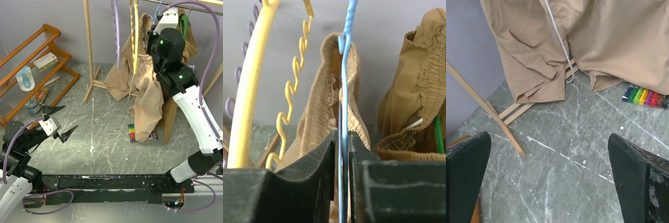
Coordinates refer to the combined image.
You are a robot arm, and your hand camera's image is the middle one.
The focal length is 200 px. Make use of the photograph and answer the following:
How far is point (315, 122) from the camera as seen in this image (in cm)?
26.0

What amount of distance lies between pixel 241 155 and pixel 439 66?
8.84 inches

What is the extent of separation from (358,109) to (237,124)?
0.539 meters

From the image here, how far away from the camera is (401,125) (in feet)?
0.982

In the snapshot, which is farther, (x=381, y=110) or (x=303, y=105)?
(x=303, y=105)

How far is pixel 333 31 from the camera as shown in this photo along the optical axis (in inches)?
17.97

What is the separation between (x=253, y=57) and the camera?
0.475 feet

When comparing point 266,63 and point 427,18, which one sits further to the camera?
point 266,63

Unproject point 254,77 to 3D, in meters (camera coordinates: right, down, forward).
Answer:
(-0.054, -0.024, 0.142)

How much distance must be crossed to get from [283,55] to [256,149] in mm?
328

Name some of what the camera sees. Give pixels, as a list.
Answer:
- yellow hanger [251, 88]
- thin light-blue hanger [345, 69]

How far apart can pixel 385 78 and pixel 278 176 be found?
1.773 feet

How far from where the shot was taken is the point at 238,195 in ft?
0.106

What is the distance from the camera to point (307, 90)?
0.604 m

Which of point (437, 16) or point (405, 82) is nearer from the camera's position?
point (437, 16)

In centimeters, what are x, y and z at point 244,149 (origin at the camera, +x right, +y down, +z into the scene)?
(-5.8, 2.5, 13.5)

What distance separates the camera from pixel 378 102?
0.624m

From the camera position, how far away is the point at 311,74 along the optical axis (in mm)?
555
